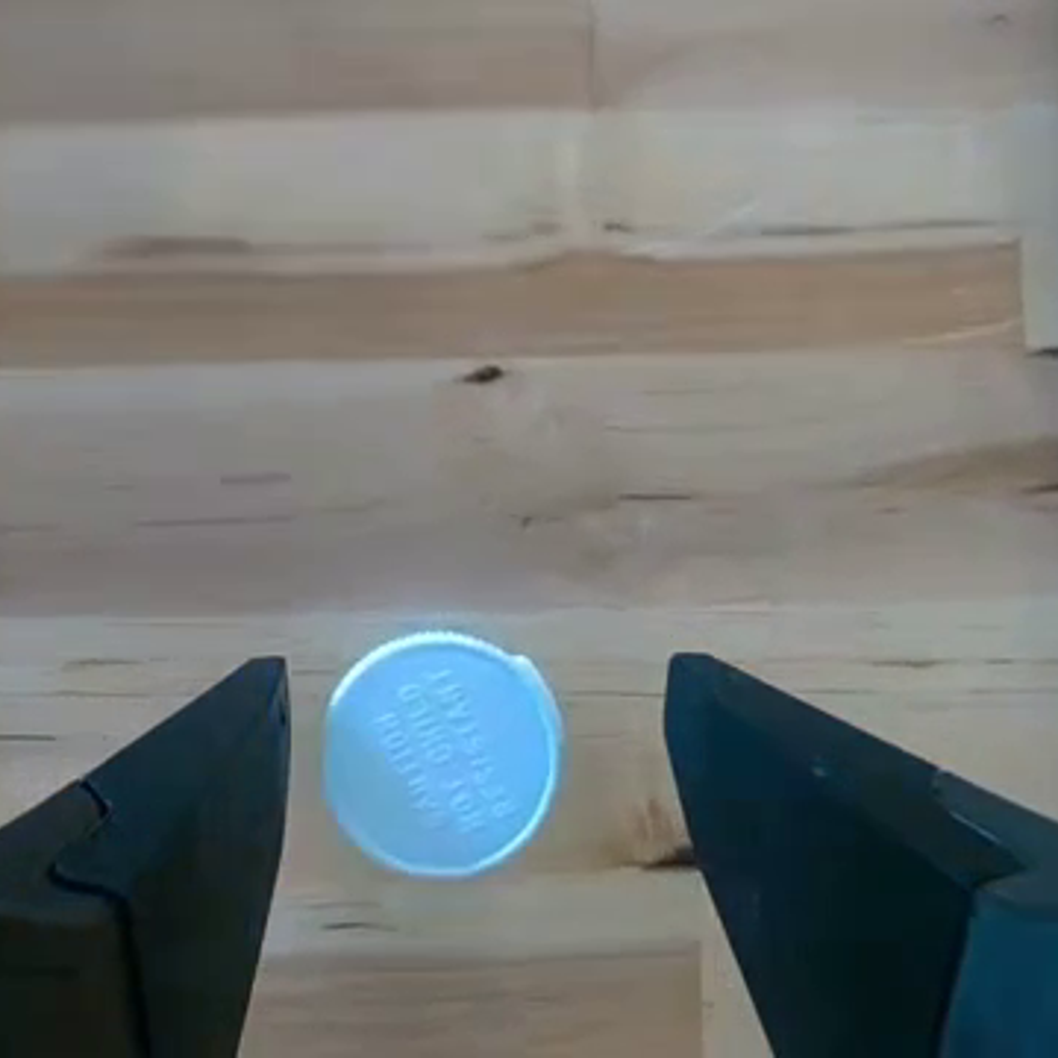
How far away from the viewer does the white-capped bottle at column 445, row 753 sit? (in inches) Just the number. 4.1
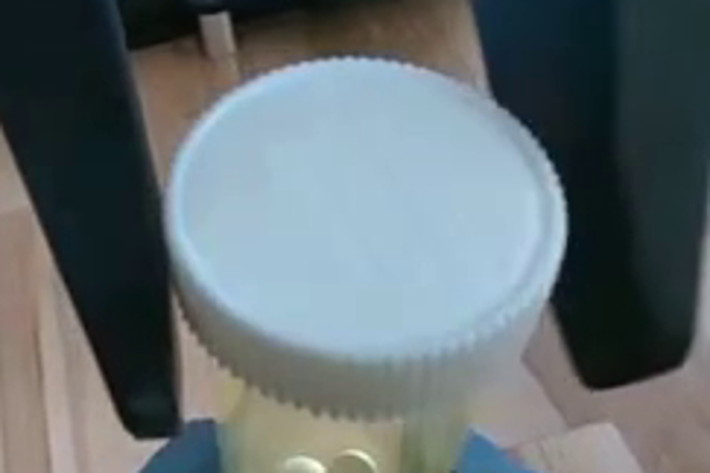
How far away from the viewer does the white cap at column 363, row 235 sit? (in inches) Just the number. 2.4
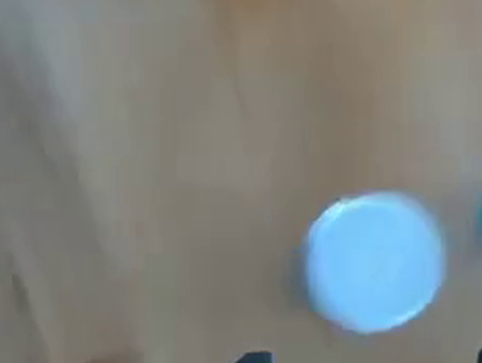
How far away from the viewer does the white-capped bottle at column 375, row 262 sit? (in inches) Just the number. 5.2
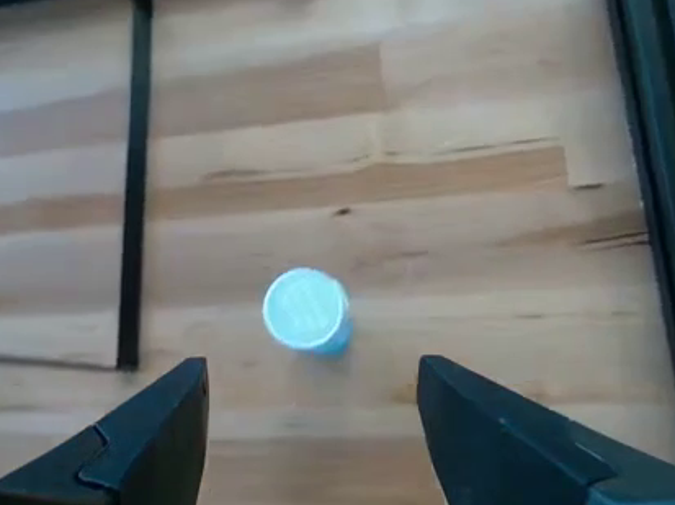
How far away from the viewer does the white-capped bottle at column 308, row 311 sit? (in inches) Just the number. 6.8
